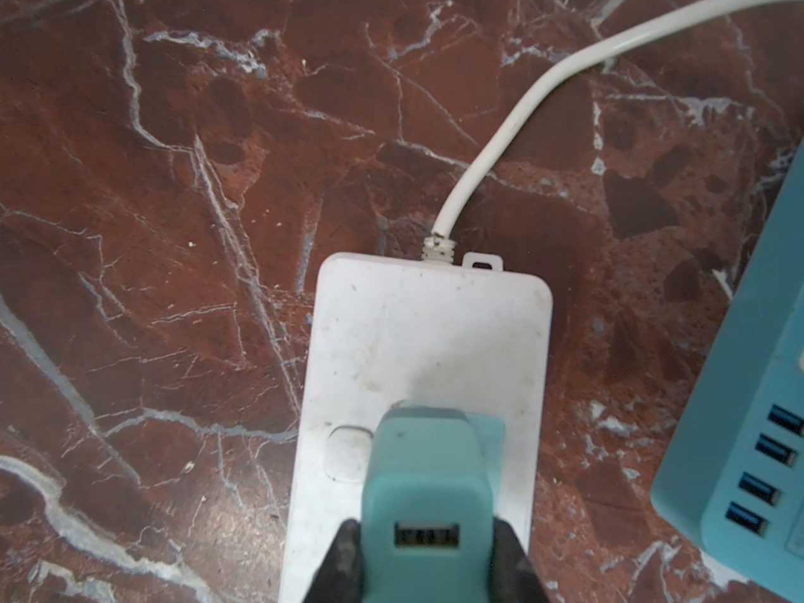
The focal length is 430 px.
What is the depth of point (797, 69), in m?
0.17
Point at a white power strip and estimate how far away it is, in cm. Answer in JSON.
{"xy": [428, 333], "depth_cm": 13.9}
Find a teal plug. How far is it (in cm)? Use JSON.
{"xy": [428, 499], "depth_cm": 8.2}
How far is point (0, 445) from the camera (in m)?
0.18
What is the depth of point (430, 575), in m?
0.08
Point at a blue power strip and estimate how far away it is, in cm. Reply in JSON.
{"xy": [782, 470], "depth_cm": 13.2}
